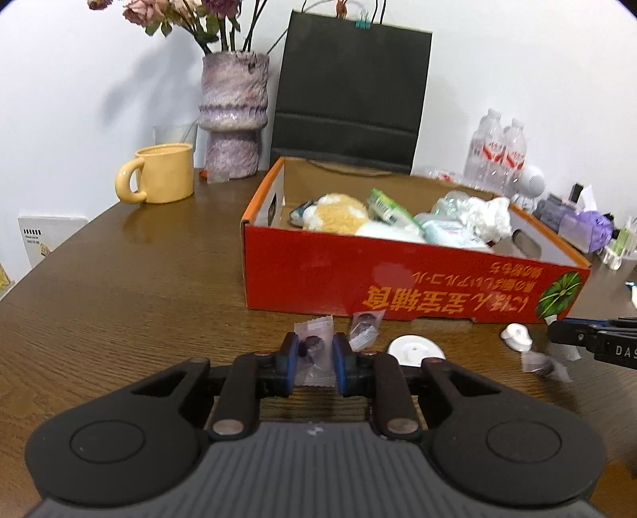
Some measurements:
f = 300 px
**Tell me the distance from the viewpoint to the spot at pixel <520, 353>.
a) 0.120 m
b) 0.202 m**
b

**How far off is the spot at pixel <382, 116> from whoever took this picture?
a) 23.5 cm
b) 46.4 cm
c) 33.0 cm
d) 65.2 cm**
b

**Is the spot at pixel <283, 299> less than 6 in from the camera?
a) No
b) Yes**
a

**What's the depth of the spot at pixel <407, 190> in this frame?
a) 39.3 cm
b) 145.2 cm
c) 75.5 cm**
a

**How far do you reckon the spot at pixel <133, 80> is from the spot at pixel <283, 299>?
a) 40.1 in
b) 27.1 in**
b

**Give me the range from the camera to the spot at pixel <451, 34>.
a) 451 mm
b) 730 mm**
a

